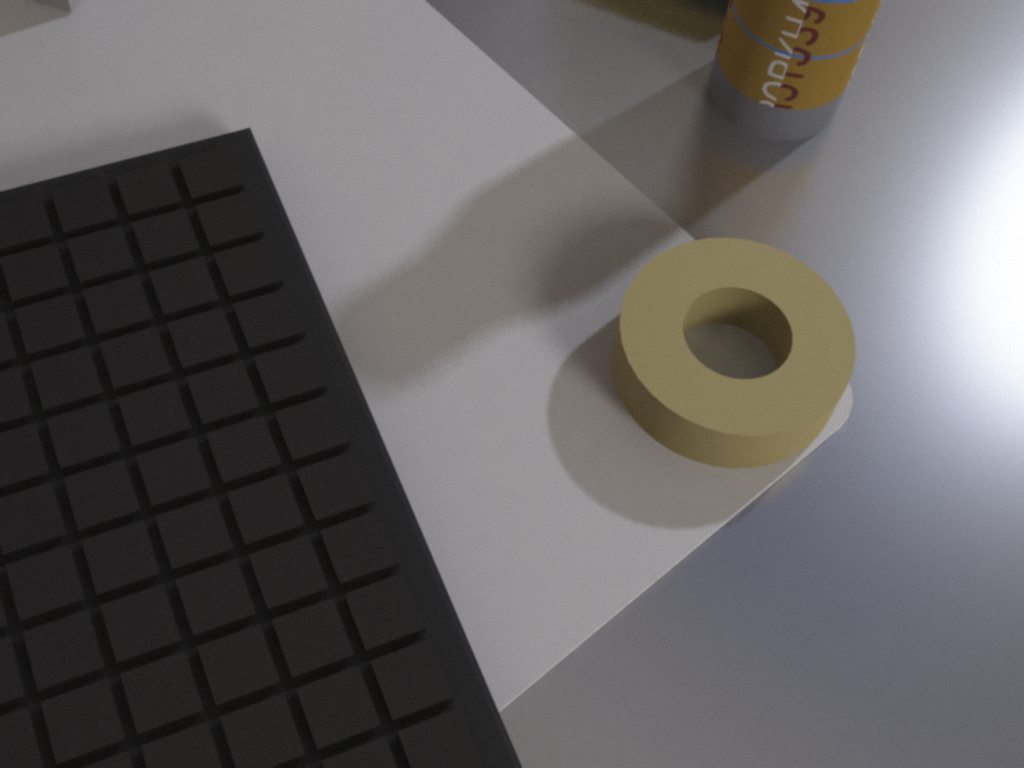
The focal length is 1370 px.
Q: please estimate depth for the surface at (836,367)
A: 15.4 inches
Q: Depth reading at the surface at (258,523)?
A: 13.9 inches
Q: Depth reading at the surface at (807,589)?
A: 14.8 inches
